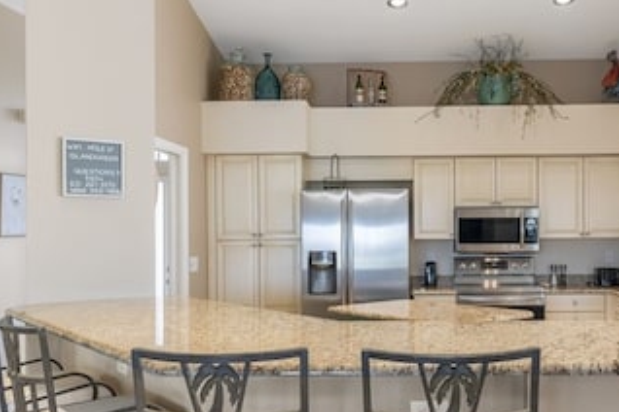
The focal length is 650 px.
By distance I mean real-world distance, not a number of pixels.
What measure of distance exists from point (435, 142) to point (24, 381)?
4020 mm

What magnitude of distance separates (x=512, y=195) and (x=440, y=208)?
635 mm

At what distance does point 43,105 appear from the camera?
11.3 ft

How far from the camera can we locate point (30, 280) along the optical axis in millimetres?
3409

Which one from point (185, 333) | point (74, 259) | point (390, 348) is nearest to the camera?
point (390, 348)

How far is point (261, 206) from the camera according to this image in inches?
216

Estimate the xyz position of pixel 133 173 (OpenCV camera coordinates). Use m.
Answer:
(-0.92, -0.17, 3.66)

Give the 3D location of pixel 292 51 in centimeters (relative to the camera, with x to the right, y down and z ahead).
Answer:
(-12, -135, 583)

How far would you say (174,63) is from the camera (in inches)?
188

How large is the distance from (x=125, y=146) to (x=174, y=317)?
126cm

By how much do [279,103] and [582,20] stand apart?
2.56m

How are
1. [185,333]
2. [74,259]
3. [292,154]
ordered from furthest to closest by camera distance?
[292,154] → [74,259] → [185,333]

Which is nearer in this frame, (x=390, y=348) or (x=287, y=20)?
(x=390, y=348)

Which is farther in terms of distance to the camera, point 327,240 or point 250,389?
point 327,240

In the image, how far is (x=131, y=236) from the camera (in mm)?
3627

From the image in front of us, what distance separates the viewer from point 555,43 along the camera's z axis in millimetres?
5475

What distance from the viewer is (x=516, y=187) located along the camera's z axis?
548 centimetres

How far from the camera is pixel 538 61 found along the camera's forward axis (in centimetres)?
575

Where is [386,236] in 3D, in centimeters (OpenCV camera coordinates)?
(63, 24, 518)

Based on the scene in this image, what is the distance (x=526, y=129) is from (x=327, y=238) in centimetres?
194

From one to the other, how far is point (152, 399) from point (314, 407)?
695 mm

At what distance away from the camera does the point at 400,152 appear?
5565mm

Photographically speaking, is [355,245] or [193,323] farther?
[355,245]
